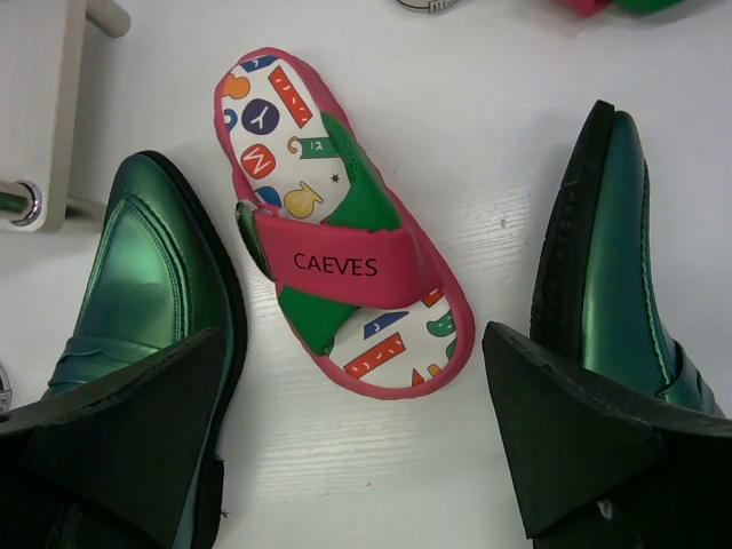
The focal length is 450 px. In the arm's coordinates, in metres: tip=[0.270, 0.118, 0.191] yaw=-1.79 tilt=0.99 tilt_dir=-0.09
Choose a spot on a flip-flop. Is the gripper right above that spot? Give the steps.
Flip-flop: at (372, 300)
Going straight down, the gripper lands at: (403, 329)
Gap right in the image ≈ -0.010 m
Gap up in the image ≈ 0.016 m
Image right, in the arm's axes = (cos(yaw), sin(yaw)) = (cos(-1.79), sin(-1.79)) = (-0.217, -0.976)
Image up, in the arm's axes = (-sin(yaw), cos(yaw)) = (0.976, -0.217)
Move = gap right × image right + gap up × image up = -0.010 × (-0.217, -0.976) + 0.016 × (0.976, -0.217) = (0.018, 0.006) m
New position = tip + move = (0.270, 0.118) + (0.018, 0.006) = (0.288, 0.124) m
Distance to move = √(0.018² + 0.006²) = 0.019 m
Lined up (within 0.02 m)? 0.019 < 0.02, so yes
